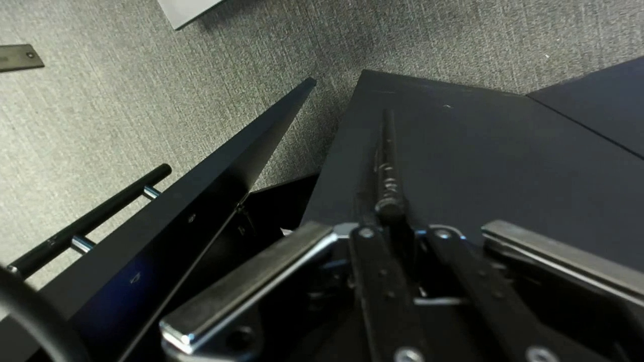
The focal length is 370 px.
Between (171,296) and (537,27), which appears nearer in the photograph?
(171,296)

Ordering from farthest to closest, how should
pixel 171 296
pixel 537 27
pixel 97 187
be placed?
pixel 97 187 → pixel 537 27 → pixel 171 296

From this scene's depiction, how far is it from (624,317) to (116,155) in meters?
1.159

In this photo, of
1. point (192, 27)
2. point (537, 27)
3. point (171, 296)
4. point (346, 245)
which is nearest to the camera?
point (346, 245)

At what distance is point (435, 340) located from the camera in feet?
0.271

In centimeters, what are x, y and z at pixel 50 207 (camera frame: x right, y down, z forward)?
(-84.8, 7.9, 115.4)

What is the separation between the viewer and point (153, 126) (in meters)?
0.988

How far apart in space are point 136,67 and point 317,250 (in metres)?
0.987

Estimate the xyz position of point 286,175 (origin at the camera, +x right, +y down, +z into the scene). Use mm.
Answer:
(-96, -18, 993)

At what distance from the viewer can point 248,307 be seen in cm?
9.1

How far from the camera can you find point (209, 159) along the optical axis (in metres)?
0.326

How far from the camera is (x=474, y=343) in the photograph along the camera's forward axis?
0.082m

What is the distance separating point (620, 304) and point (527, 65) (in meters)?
0.831

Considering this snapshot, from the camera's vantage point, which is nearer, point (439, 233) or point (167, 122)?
point (439, 233)

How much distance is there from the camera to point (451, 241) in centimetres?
11.8

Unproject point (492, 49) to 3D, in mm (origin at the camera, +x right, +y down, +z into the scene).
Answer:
(362, -283, 787)

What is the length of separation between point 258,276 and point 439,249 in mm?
56

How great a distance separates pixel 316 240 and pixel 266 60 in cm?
82.8

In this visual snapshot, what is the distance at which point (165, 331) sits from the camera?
0.083 m

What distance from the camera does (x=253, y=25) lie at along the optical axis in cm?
84.9

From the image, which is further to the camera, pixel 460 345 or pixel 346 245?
pixel 346 245

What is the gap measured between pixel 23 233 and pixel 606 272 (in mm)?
1541

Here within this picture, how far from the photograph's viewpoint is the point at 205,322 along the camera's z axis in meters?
0.086
